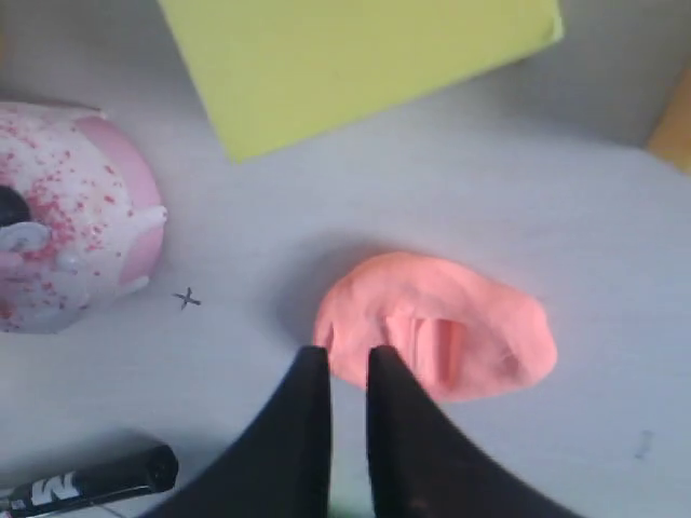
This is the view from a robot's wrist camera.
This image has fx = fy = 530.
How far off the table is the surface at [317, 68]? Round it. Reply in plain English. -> Its height is 6 cm.
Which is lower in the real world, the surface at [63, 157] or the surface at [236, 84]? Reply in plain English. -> It's the surface at [63, 157].
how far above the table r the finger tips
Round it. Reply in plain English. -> I'd estimate 5 cm.
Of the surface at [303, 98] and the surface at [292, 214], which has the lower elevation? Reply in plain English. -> The surface at [292, 214] is lower.
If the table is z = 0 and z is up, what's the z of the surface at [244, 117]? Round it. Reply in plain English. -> Its height is 6 cm.
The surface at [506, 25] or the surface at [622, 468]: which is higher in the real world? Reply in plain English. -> The surface at [506, 25] is higher.
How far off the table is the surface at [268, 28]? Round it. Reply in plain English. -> It's 6 cm up.
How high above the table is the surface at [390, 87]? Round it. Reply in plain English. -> Its height is 6 cm.
